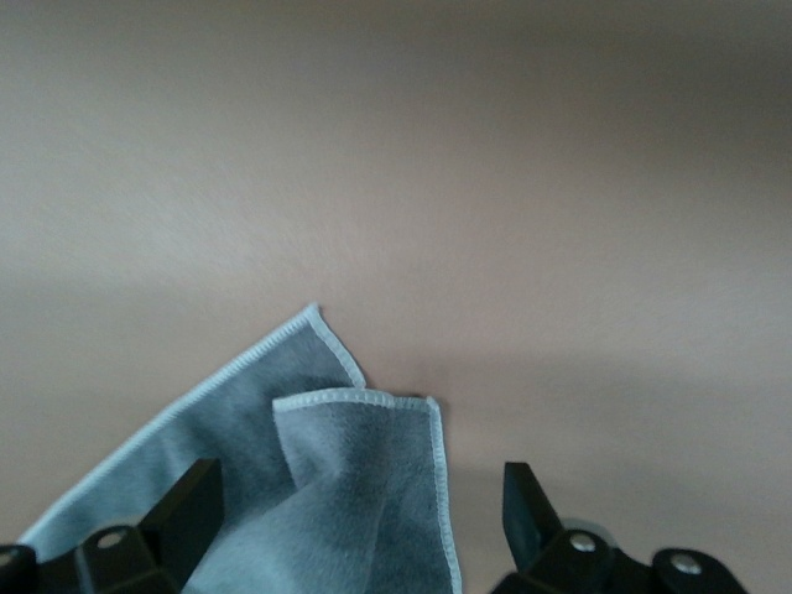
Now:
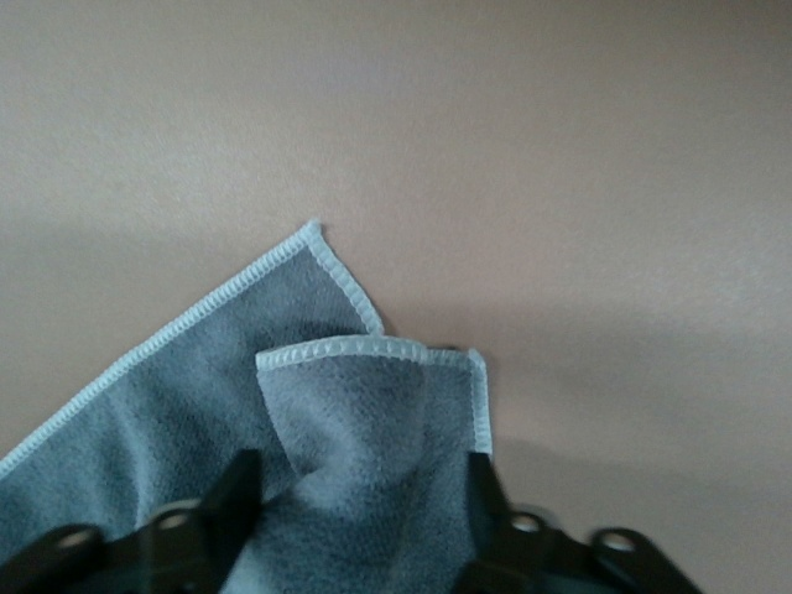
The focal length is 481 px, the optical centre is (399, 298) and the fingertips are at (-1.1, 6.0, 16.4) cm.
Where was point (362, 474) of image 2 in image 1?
[346, 483]
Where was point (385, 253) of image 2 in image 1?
[366, 326]
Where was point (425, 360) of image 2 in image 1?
[392, 405]
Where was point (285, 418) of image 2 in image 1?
[292, 447]
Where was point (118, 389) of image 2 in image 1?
[166, 430]
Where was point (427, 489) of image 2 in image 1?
[399, 503]
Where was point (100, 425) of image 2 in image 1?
[152, 457]
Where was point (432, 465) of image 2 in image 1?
[403, 485]
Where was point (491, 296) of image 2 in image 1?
[444, 356]
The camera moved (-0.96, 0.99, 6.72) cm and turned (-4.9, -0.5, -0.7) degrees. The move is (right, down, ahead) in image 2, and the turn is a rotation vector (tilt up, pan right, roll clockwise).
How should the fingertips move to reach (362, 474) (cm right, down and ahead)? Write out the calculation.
In image 1: (346, 483)
Lens distortion: small
Without the rotation = (346, 483) rotated by (4.9, 0.5, 0.7) degrees = (350, 436)
Disparity in y = 436 - 474 = -38 px
Pixels from centre = 436 - 298 = 138 px
Depth = (focal length · move down - pixels from centre · move ahead) / disparity = (481 · 0.99 - 138 · 6.72) / (-38) = (476.19 - 927.36) / (-38) = -451.17 / (-38) = 11.9 cm
Right of the camera = (x - centre x) · depth / focal length = (362 - 399) · 11.9 / 481 = -0.9 cm
Down from the camera = (y - centre y) · depth / focal length = (474 - 298) · 11.9 / 481 = 4.4 cm
From the fingertips = (right, down, depth) - fingertips = (-0.9, 4.4, 11.9) - (-1.1, 6.0, 16.4) = (0.2, -1.6, -4.5) cm
Between the fingers? no
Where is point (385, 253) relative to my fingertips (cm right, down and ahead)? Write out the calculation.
In image 1: (366, 326)
Lens distortion: small
Without the rotation = (366, 326) rotated by (4.9, 0.5, 0.7) degrees = (370, 284)
Disparity in y = 284 - 253 = 31 px
Pixels from centre = 284 - 298 = -14 px
Depth = (focal length · move down - pixels from centre · move ahead) / disparity = (481 · 0.99 - (-14) · 6.72) / 31 = (476.19 - (-94.08)) / 31 = 570.27 / 31 = 18.4 cm
Right of the camera = (x - centre x) · depth / focal length = (385 - 399) · 18.4 / 481 = -0.5 cm
Down from the camera = (y - centre y) · depth / focal length = (253 - 298) · 18.4 / 481 = -1.7 cm
From the fingertips = (right, down, depth) - fingertips = (-0.5, -1.7, 18.4) - (-1.1, 6.0, 16.4) = (0.6, -7.7, 2.0) cm
Between the fingers? no
